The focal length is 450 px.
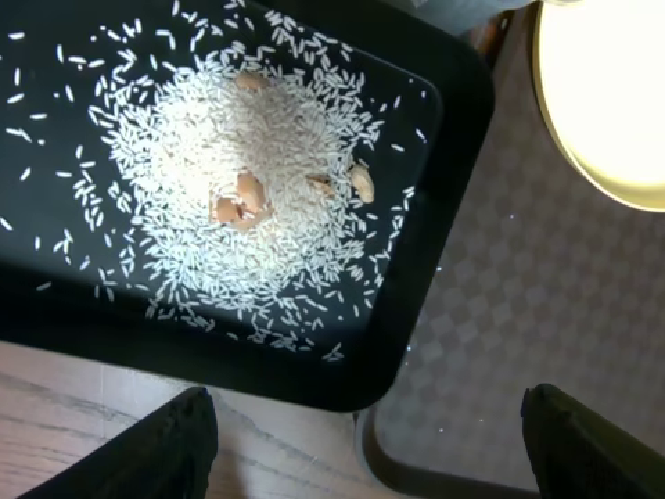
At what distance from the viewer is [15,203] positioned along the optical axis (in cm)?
22.2

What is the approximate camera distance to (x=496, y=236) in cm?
26.3

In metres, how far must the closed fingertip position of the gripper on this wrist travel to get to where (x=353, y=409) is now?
0.136

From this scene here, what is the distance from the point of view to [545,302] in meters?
0.276

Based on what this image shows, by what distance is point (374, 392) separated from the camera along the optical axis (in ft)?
0.756

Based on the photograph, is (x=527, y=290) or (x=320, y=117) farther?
(x=527, y=290)

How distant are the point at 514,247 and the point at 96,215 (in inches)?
9.04

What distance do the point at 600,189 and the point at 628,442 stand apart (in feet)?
0.753

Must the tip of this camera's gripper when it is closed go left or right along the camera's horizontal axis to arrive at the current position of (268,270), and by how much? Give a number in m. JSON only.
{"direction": "left", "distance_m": 0.040}

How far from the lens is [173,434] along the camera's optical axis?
0.086m

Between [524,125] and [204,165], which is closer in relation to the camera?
[204,165]

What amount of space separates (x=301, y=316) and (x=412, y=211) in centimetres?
8.6

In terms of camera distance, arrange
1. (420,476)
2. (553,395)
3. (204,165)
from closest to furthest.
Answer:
(553,395) < (204,165) < (420,476)

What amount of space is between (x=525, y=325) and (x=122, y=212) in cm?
24.0

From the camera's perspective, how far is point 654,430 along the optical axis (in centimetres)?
31.0

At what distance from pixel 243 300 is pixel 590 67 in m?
0.240

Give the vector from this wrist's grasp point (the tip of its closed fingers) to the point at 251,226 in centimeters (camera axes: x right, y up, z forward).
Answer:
(-4.8, 4.6, 14.3)

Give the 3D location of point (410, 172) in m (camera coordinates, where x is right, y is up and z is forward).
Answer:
(0.044, 0.043, 0.248)

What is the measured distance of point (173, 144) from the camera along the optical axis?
0.744ft

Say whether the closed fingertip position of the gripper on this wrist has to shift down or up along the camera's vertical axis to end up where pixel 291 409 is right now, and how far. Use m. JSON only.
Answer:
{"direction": "down", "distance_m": 0.060}

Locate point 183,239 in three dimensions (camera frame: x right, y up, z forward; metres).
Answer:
(-0.075, 0.005, 0.236)

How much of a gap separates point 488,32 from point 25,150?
240 millimetres

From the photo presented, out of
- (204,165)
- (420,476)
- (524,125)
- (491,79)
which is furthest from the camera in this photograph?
(420,476)

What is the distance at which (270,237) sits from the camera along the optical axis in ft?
0.792

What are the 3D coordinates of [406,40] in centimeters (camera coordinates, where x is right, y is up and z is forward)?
(3.6, 10.1, 21.5)

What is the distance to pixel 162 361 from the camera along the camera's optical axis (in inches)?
8.45

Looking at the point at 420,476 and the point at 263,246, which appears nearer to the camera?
the point at 263,246
